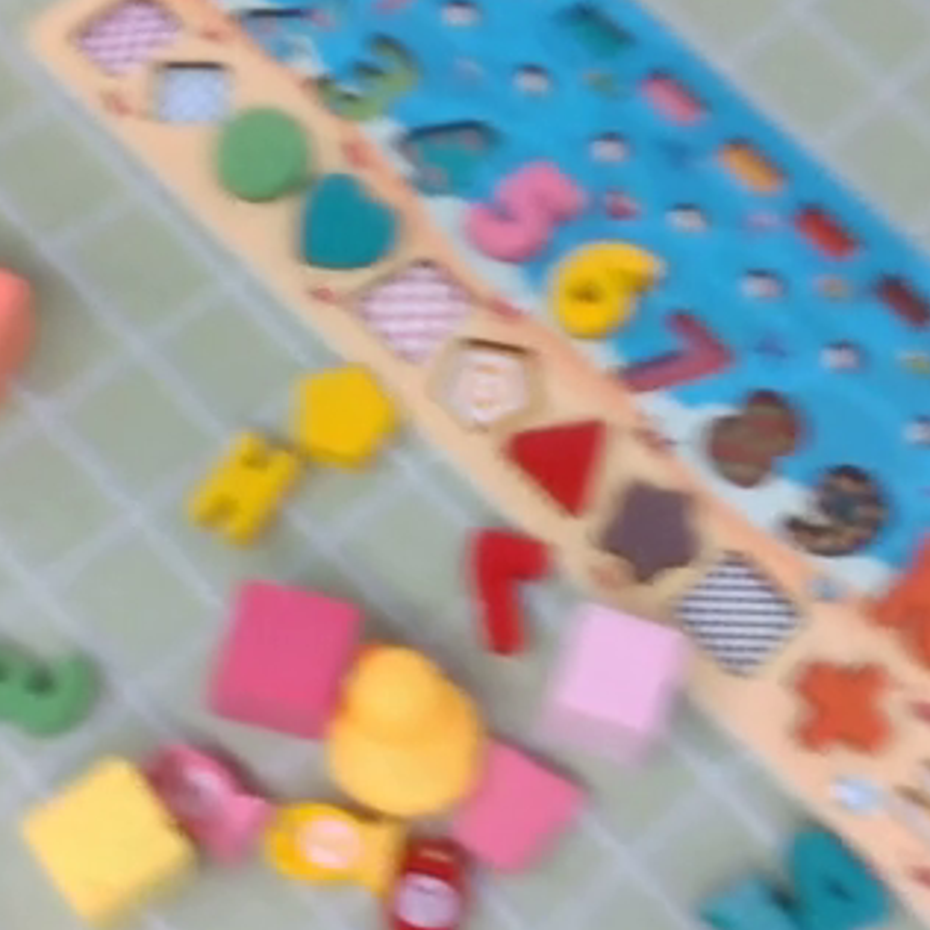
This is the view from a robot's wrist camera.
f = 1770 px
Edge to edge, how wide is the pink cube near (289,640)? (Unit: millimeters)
Close to 38 millimeters.
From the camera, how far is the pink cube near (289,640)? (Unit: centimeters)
52.7 centimeters.
